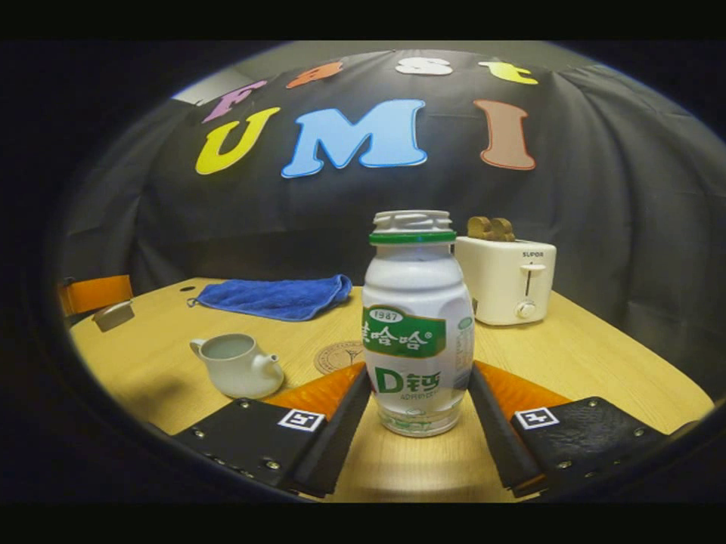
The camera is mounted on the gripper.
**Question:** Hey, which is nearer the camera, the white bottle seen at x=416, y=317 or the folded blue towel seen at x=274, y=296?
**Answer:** white bottle

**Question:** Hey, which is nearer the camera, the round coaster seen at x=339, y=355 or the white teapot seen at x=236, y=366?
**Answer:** white teapot

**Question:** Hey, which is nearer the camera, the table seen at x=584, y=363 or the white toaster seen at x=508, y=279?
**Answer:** table

